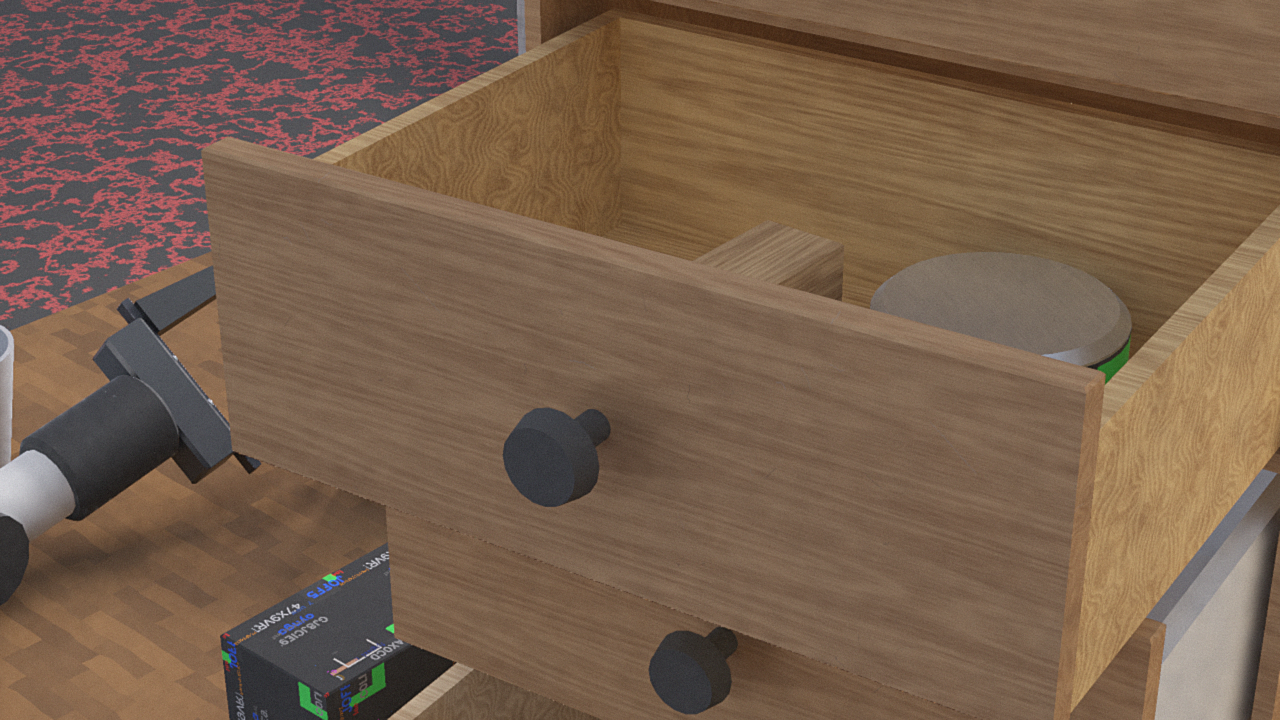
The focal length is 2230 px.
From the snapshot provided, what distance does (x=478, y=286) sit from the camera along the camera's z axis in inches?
24.81

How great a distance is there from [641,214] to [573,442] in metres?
0.277

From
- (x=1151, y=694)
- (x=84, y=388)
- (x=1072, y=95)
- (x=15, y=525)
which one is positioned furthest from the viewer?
(x=84, y=388)

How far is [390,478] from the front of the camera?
68.3cm

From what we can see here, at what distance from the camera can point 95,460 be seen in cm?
128.1

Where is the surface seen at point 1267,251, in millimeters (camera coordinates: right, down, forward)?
(182, -32, 649)

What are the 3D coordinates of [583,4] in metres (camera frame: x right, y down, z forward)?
(-0.021, -0.133, 0.834)

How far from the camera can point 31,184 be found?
3.992 metres

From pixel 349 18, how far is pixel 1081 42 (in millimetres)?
4210

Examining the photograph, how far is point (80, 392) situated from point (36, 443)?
0.226 metres

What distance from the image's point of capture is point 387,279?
649 mm

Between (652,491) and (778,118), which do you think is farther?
(778,118)

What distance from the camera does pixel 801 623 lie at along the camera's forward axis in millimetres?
614

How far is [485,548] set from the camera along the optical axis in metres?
0.781

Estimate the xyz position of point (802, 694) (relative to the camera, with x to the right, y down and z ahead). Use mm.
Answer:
(53, 109, 725)

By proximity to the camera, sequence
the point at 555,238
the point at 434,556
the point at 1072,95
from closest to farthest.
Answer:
the point at 555,238 → the point at 434,556 → the point at 1072,95

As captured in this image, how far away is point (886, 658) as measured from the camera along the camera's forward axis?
0.602 meters

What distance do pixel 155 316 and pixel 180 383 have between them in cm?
4.7

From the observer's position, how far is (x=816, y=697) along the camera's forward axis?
2.370ft

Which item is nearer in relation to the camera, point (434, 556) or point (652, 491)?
point (652, 491)

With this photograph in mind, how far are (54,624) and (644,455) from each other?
0.729 m

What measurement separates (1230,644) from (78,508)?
75.6cm

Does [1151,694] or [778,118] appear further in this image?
[778,118]
